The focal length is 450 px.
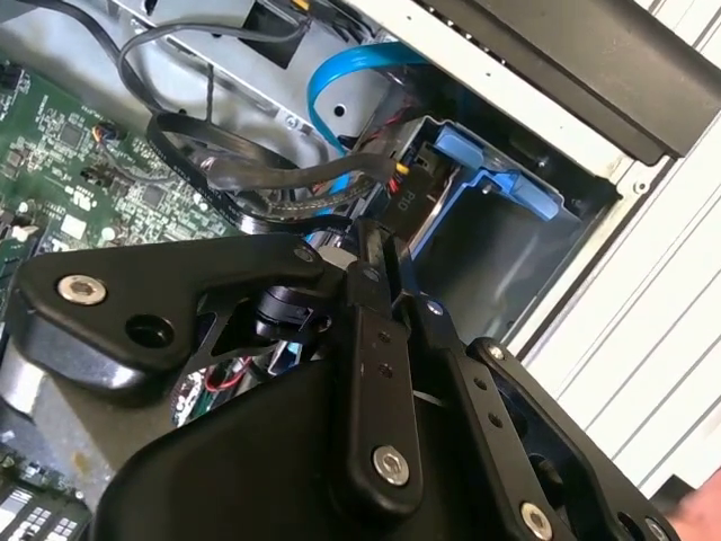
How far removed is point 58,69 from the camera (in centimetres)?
27.3

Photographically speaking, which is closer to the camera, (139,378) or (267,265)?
(139,378)

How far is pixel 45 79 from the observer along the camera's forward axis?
266 mm

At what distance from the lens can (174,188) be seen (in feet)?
0.925

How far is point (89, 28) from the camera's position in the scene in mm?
247

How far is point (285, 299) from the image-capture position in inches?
4.15

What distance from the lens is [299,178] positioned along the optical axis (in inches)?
5.75

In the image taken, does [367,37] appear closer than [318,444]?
No

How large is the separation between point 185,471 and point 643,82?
15.6 centimetres

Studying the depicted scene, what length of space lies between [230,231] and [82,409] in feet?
0.766

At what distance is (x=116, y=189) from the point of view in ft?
0.923

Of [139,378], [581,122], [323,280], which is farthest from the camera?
[581,122]

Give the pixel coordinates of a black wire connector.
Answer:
(397,192)

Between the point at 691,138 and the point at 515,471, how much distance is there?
12.3cm

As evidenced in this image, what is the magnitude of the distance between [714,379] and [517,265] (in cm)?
28.3

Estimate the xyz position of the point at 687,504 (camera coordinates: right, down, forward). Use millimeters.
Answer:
(385, 276, 517)

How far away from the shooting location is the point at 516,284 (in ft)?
0.594

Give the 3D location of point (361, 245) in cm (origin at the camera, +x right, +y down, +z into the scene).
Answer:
(0.1, -0.7, 14.0)
